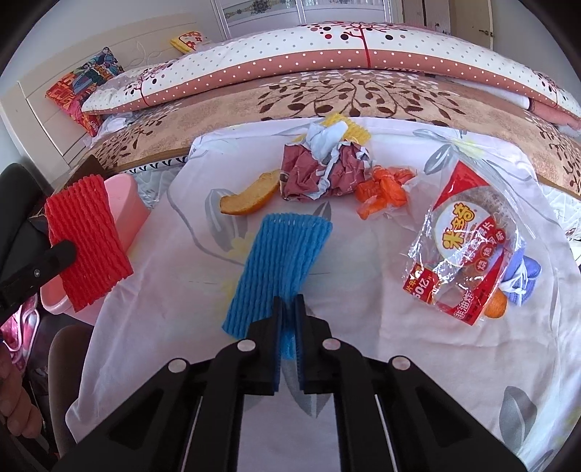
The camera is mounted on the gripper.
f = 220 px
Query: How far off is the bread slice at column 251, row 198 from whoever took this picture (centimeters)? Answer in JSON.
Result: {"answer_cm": 18.7}
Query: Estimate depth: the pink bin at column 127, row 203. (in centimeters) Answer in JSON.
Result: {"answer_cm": 19.2}
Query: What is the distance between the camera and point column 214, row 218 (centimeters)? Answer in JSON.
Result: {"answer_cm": 20.1}
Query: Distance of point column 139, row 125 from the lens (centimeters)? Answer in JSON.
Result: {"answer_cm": 46.1}
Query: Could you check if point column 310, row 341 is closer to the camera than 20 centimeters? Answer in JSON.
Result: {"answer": true}
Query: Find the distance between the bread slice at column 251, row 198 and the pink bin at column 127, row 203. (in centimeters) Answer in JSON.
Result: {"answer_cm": 14.2}
